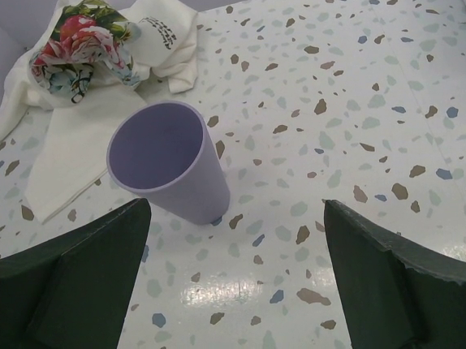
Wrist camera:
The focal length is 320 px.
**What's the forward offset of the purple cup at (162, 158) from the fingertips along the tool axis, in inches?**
5.2 inches

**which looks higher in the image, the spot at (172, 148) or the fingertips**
the spot at (172, 148)

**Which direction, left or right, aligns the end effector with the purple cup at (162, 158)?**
left

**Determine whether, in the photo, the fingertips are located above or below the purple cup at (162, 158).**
below

